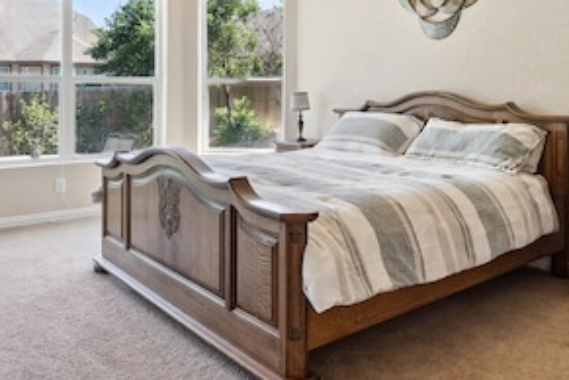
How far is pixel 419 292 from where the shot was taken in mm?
2567

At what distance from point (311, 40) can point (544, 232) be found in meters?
2.94

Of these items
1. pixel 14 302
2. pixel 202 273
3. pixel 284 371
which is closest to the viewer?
pixel 284 371

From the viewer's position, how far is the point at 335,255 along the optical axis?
85.3 inches

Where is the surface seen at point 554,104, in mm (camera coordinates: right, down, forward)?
(1752, -555, 3471)

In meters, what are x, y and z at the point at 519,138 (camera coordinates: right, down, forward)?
(1.45, -0.32, 3.33)

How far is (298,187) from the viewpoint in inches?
112

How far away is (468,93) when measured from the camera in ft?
13.0

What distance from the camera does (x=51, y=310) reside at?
313cm

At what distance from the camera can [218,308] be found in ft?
8.30

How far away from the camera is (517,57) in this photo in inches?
143

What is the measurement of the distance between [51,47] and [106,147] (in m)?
1.03

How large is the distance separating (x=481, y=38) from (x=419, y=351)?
7.63ft

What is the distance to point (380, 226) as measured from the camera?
2361 millimetres

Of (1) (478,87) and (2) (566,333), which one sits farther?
(1) (478,87)

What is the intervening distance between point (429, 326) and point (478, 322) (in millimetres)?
261

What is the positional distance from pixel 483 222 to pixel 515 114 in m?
1.18

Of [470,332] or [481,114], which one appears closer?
[470,332]

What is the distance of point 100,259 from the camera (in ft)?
12.0

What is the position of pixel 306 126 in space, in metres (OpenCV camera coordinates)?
(0.22, -0.65, 5.52)

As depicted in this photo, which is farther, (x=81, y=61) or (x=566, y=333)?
(x=81, y=61)

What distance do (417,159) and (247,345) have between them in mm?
1881

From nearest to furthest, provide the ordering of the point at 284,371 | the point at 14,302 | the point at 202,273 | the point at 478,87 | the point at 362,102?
the point at 284,371 < the point at 202,273 < the point at 14,302 < the point at 478,87 < the point at 362,102
